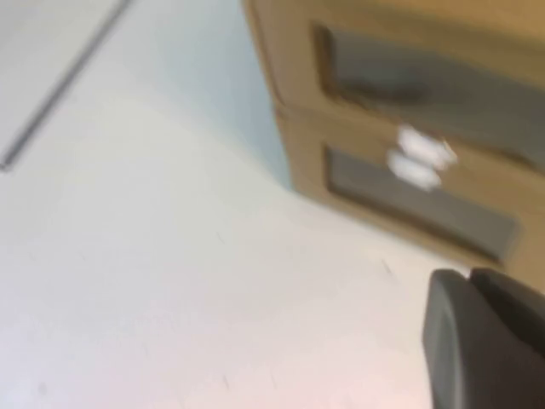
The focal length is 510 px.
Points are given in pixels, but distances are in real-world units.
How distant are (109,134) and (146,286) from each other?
22.8 cm

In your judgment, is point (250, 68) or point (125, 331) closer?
point (125, 331)

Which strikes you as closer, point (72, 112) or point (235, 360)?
point (235, 360)

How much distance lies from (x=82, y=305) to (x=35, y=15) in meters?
0.52

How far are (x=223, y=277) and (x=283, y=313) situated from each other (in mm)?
73

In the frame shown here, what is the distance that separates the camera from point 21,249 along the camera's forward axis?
1.935ft

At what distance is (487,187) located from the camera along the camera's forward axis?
1.219ft

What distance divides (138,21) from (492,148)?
591 millimetres

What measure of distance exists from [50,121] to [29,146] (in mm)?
45

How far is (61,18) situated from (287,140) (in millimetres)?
518

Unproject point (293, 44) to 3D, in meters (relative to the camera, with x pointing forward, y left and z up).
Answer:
(0.359, -0.019, 0.115)

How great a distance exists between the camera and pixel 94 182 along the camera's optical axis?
620 mm

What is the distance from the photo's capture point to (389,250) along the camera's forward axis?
503 millimetres

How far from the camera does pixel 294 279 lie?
0.51 m

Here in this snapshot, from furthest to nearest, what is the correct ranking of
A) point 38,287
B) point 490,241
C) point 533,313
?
point 38,287 > point 490,241 > point 533,313

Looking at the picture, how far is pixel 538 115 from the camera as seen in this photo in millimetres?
302

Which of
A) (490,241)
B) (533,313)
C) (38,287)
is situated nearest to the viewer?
(533,313)

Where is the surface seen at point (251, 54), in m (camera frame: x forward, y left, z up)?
(0.682, 0.018, 0.205)

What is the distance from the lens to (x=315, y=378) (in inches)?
18.04

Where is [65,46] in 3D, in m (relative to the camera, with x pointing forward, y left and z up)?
(0.758, 0.293, 0.240)

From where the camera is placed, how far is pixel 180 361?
0.49m

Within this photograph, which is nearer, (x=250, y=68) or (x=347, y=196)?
(x=347, y=196)

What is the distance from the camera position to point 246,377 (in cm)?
46.9
